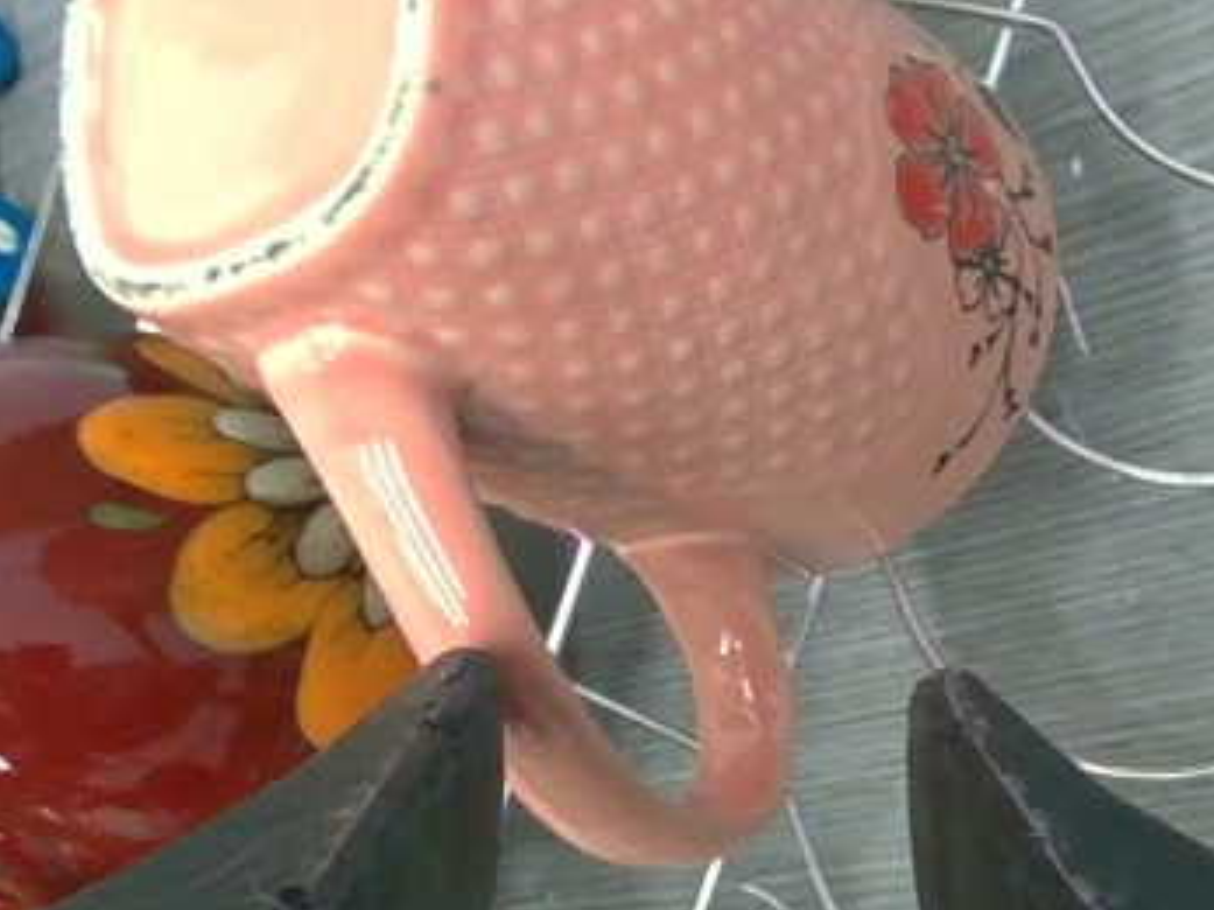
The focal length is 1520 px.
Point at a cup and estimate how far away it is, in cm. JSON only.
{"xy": [600, 222], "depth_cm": 13.5}
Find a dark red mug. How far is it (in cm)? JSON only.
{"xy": [33, 621], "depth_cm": 19.5}
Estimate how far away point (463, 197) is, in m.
0.128
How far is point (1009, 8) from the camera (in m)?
0.265
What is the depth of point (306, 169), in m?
0.129
